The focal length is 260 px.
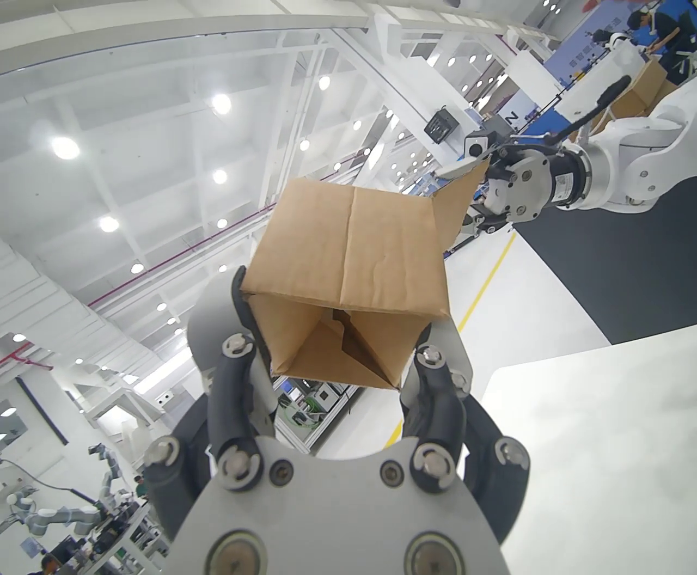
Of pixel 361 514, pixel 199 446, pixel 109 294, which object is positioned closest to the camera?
pixel 361 514

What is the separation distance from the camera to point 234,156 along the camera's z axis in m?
4.441

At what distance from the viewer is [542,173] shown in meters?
0.277

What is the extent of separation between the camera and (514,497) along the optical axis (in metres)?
0.065

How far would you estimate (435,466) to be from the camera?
0.061m

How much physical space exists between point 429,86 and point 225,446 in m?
4.135

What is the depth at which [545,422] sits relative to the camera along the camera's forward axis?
425mm

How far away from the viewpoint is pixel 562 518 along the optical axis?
29.9 cm

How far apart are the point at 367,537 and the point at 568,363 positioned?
0.601 meters

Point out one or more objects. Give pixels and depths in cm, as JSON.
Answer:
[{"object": "carton", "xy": [348, 256], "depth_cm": 11.5}]

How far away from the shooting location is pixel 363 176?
23.358 feet

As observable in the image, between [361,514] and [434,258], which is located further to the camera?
[434,258]

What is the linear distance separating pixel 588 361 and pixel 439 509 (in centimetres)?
56.6

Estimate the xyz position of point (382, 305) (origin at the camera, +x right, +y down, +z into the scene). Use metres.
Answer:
(0.017, 0.006, 0.103)

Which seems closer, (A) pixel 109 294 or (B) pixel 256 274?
(B) pixel 256 274

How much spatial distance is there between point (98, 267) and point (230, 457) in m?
5.668

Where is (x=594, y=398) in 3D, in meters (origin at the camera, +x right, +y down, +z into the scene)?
(0.396, 0.167, 0.376)

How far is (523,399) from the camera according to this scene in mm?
502
